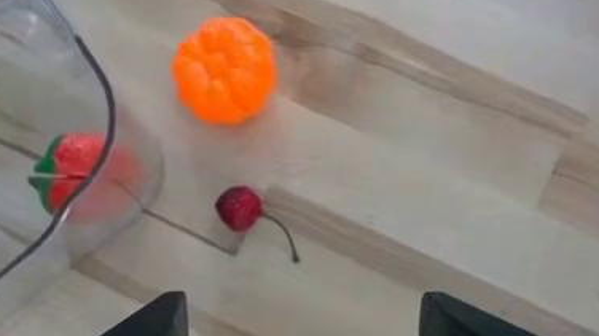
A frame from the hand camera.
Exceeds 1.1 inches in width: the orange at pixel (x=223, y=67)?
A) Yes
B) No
A)
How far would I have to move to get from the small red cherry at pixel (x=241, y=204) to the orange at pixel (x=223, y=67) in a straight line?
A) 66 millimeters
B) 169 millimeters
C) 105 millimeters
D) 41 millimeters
A)
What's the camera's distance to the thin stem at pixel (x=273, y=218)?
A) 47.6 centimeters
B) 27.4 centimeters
B)
